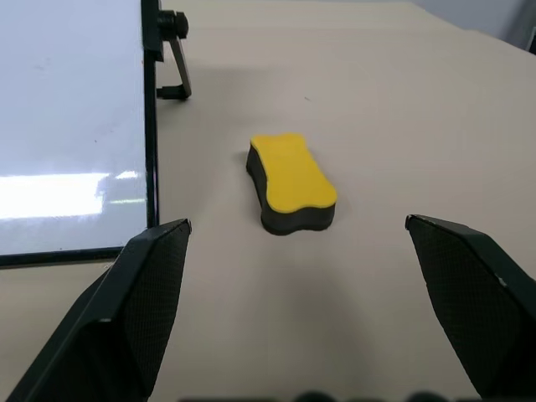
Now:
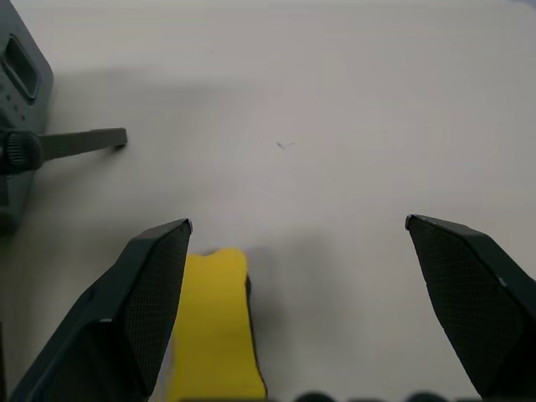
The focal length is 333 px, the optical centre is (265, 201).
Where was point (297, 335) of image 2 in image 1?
[345, 205]
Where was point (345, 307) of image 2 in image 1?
[380, 187]
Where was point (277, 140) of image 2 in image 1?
[304, 96]
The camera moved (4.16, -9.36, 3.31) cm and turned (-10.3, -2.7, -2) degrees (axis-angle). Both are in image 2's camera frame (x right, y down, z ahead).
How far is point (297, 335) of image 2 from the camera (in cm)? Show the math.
In image 1: (345, 205)
Lens distortion: small
Without the rotation = (345, 205) rotated by (10.3, 2.7, 2) degrees = (364, 147)
Parallax in y = 147 - 335 = -188 px
Pixels from centre = 147 - 201 = -54 px
Depth = (focal length × move down - pixels from centre × move ahead) / parallax = (333 × (-9.36) - (-54) × 3.31) / (-188) = (-3116.88 - (-178.74)) / (-188) = -2938.14 / (-188) = 15.6 cm
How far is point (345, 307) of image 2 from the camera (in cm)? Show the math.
In image 1: (380, 187)
Lens distortion: small
Without the rotation = (380, 187) rotated by (10.3, 2.7, 2) degrees = (402, 130)
Parallax in y = 130 - 307 = -177 px
Pixels from centre = 130 - 201 = -71 px
Depth = (focal length × move down - pixels from centre × move ahead) / parallax = (333 × (-9.36) - (-71) × 3.31) / (-177) = (-3116.88 - (-235.01)) / (-177) = -2881.87 / (-177) = 16.3 cm
